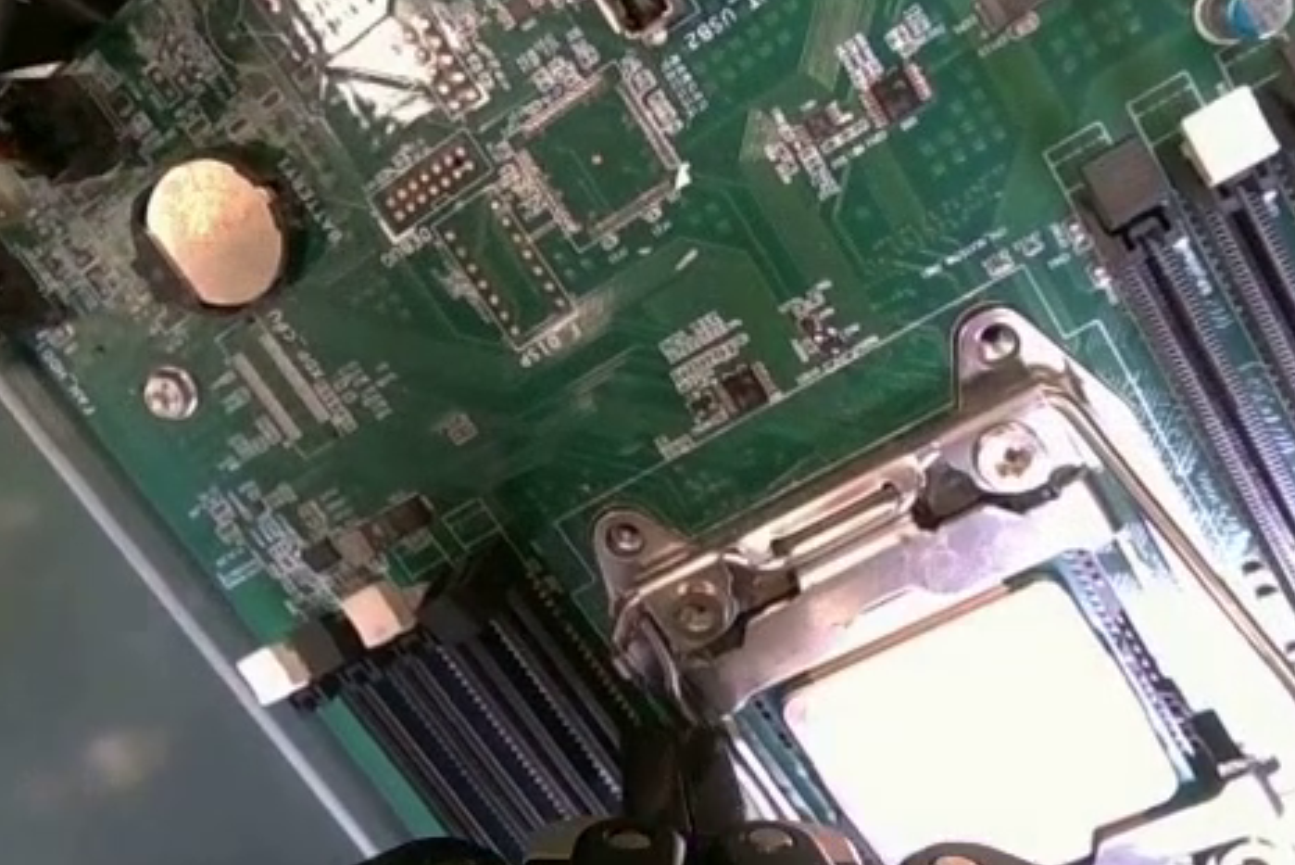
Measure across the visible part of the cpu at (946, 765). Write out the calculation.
Actual size ≈ 4.2 cm
Opposite edges: (852, 819), (1118, 668)
Size in pixels = √((1118 - 852)² + (819 - 668)²) = 306 px
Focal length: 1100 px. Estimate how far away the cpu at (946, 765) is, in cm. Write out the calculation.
Depth = focal length · actual size / size in pixels = 1100 · 4.2 / 306 = 15.1 cm
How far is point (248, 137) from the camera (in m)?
0.146
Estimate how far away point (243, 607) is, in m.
0.174
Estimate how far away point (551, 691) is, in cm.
16.4
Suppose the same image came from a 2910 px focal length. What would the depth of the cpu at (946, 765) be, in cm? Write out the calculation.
Depth = focal length · actual size / size in pixels = 2910 · 4.2 / 306 = 39.9 cm
